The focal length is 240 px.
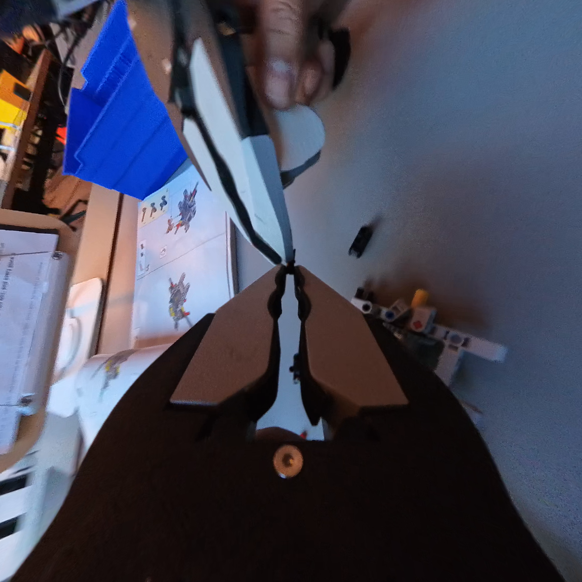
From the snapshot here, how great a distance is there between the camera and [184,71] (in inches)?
4.92

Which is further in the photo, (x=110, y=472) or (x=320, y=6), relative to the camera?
(x=320, y=6)

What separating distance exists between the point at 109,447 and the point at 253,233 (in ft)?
0.387

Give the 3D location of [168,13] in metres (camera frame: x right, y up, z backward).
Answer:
(-0.051, 0.115, -0.101)

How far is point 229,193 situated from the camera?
0.144m

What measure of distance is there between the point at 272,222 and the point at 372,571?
124mm

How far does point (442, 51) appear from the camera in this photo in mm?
180

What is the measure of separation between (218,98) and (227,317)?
0.096m

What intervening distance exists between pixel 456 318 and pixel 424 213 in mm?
73

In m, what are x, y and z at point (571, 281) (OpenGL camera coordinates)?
(0.141, 0.005, -0.123)

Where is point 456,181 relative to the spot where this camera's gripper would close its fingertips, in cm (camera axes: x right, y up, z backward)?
(10.8, 5.6, -0.7)

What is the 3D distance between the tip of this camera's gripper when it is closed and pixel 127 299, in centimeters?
32.4

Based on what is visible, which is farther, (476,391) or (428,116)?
(428,116)

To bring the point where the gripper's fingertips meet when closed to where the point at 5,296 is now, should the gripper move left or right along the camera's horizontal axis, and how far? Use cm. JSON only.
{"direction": "left", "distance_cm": 36.9}

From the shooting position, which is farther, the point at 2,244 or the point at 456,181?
the point at 2,244

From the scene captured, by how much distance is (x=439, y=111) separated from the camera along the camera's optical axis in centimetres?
17.4

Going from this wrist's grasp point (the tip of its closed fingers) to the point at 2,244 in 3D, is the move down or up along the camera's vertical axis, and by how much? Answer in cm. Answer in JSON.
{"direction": "up", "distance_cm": 4.9}

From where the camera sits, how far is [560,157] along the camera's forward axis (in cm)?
13.4

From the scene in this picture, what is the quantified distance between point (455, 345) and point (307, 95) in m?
0.165

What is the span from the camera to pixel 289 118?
0.130 meters

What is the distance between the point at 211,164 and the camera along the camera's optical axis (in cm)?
14.2

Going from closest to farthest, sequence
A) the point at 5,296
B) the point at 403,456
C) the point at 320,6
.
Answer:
1. the point at 403,456
2. the point at 320,6
3. the point at 5,296

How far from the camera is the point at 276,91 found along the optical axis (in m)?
0.119

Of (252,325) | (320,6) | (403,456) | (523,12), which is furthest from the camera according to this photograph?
(523,12)

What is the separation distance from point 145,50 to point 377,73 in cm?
17.8

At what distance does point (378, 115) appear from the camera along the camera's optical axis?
0.199 meters

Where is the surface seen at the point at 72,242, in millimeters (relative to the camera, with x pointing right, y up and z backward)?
(-335, 75, -374)
